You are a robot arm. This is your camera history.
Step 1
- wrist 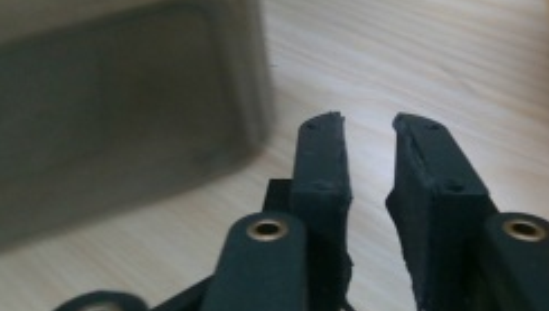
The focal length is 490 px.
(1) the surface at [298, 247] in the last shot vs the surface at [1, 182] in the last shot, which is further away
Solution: surface at [1, 182] in the last shot
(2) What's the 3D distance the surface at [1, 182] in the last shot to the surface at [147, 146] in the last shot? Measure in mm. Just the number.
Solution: 57
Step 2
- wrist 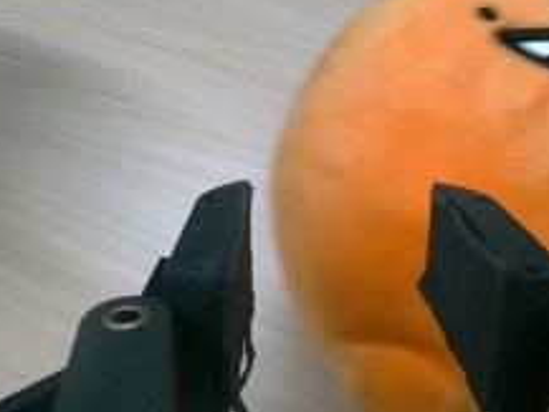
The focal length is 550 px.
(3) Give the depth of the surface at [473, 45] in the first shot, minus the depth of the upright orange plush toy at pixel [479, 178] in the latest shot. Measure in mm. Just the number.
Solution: 108
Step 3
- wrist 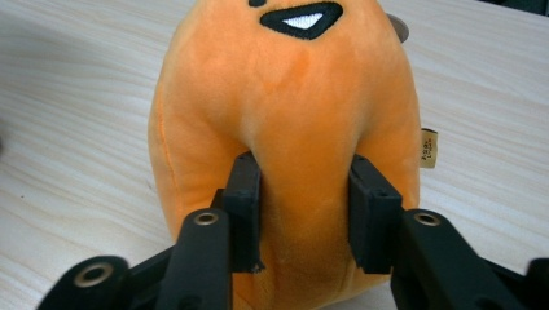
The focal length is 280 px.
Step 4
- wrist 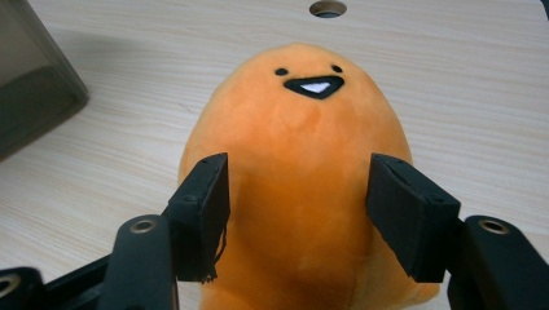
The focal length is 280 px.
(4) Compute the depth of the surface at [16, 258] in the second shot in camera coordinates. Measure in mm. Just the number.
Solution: 240
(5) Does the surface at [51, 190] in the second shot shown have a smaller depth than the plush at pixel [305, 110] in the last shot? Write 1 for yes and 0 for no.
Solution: 0
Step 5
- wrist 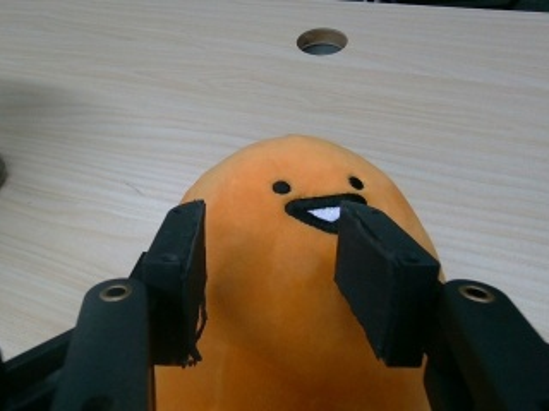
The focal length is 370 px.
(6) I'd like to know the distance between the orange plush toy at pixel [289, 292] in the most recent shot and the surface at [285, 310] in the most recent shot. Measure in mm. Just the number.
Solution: 5
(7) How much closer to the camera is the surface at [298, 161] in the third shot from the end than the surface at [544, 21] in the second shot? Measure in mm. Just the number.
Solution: 44
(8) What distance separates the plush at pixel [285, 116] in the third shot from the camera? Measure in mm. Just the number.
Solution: 78
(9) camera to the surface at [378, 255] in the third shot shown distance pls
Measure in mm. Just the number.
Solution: 76
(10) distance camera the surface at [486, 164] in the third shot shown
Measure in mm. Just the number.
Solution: 189
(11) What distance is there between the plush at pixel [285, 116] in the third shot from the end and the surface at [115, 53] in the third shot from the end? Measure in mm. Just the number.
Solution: 225
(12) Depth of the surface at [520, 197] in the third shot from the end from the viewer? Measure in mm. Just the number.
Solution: 178
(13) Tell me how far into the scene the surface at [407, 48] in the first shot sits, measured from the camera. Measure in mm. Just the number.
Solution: 220
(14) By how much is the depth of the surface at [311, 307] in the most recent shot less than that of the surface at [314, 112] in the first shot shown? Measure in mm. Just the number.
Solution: 113
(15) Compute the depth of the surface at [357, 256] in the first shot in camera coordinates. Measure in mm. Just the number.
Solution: 170
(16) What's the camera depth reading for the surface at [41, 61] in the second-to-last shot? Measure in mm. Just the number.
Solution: 248
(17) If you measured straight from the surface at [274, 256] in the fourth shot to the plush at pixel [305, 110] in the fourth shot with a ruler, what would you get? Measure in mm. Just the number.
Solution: 55
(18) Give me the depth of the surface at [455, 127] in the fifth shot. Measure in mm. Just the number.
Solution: 295
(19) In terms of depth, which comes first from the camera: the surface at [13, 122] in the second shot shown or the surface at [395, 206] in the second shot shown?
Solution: surface at [395, 206] in the second shot shown
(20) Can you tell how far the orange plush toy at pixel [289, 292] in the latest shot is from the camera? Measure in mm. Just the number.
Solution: 96
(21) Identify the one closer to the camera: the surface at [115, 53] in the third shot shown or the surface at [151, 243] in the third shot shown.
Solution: surface at [151, 243] in the third shot shown
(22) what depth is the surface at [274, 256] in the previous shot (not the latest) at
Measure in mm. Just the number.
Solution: 100
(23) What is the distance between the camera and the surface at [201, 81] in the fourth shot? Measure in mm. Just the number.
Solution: 307
